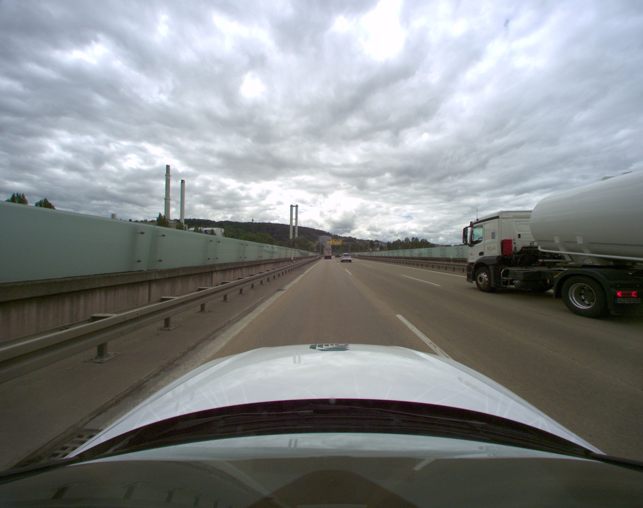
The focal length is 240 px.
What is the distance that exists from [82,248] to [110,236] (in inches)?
20.8

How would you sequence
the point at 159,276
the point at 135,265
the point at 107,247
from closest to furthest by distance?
the point at 107,247 < the point at 135,265 < the point at 159,276

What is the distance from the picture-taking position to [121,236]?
4.63m

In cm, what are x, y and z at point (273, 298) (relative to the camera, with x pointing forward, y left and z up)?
(840, 182, -158)

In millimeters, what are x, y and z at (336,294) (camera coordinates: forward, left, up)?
(9298, -417, -1587)

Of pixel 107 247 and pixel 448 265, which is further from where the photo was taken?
pixel 448 265

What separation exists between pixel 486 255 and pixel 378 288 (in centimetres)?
438

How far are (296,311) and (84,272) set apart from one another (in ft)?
14.3

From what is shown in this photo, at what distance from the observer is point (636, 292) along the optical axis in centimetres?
473

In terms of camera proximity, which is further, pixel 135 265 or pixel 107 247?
pixel 135 265

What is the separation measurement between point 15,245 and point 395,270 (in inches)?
865

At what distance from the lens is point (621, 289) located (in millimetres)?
4971

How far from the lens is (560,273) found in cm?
709

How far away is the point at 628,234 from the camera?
508cm

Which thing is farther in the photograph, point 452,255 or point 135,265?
point 452,255

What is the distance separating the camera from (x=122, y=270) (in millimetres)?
4832

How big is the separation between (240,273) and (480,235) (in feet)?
34.4

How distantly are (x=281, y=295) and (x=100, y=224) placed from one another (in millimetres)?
5758

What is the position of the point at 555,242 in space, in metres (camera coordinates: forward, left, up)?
(6.93, -6.61, 0.28)

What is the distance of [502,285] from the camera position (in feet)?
27.6

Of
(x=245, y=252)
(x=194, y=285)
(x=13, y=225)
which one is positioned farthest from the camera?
(x=245, y=252)

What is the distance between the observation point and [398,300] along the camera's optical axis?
7.81 m

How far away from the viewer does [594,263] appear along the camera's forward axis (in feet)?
20.3
